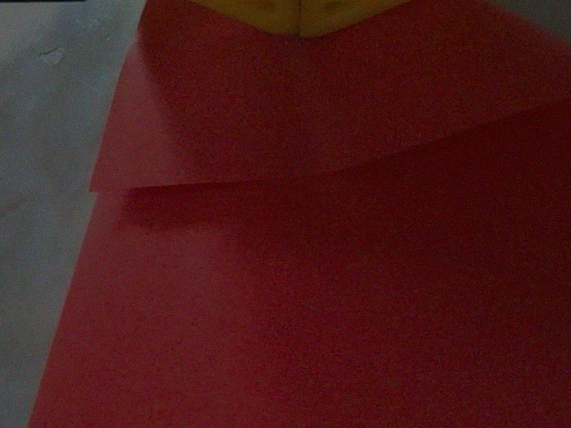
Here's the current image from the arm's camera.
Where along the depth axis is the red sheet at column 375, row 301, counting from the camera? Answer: Its depth is about 0.066 m.
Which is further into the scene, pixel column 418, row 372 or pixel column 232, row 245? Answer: Pixel column 232, row 245 is further away.
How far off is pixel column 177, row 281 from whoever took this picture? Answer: I'd say 0.085 m.
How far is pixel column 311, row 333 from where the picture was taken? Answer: It's 0.070 m away.
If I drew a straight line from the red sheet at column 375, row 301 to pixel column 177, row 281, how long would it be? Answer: Estimated: 0.034 m.
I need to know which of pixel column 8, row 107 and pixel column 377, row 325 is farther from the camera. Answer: Probably pixel column 8, row 107.
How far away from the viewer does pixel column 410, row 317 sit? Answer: Maybe 0.063 m.
